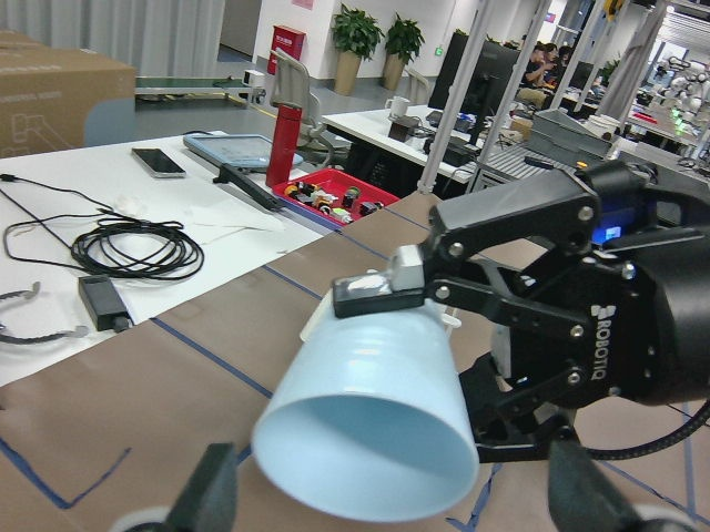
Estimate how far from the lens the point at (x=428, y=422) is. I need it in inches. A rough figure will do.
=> 9
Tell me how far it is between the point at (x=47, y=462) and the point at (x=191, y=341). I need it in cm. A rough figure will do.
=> 23
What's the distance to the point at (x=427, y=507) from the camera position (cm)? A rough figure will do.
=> 21
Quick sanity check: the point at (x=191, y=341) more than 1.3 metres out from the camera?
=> No
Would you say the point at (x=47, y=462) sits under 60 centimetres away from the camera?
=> Yes
